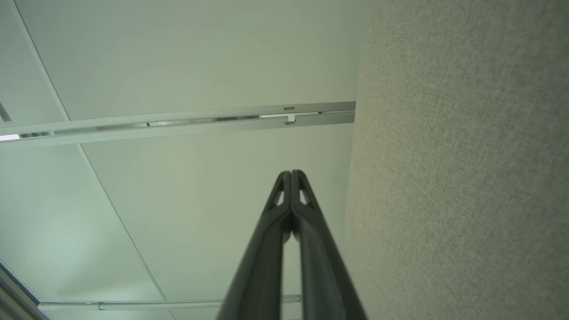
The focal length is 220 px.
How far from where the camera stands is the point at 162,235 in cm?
86.7

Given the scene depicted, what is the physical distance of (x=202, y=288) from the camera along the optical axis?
1.005 meters

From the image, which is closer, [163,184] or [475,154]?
[475,154]

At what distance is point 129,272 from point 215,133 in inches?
30.56

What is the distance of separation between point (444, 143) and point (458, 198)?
4.3 cm

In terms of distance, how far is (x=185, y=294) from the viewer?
1.016 metres

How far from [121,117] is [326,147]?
66.2 cm

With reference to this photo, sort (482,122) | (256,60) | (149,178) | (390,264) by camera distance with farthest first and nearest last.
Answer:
(149,178)
(256,60)
(390,264)
(482,122)

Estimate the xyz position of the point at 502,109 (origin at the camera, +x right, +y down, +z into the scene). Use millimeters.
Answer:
(129, -29, 125)

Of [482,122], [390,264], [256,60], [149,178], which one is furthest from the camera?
[149,178]

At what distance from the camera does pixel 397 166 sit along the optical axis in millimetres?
241

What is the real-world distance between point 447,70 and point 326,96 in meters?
0.528

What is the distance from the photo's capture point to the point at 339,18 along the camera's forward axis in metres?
0.592

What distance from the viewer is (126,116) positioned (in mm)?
678

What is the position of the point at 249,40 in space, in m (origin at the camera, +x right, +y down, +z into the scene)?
(-0.097, -0.333, 0.611)

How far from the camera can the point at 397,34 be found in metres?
0.231

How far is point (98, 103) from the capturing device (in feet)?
2.169

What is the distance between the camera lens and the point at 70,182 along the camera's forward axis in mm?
749

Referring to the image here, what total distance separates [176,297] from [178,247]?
0.326 metres

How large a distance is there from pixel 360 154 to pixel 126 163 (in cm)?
76.1

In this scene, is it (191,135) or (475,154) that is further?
(191,135)

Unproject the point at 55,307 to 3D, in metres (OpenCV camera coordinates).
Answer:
(-1.162, 0.756, 1.026)

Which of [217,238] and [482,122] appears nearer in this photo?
[482,122]
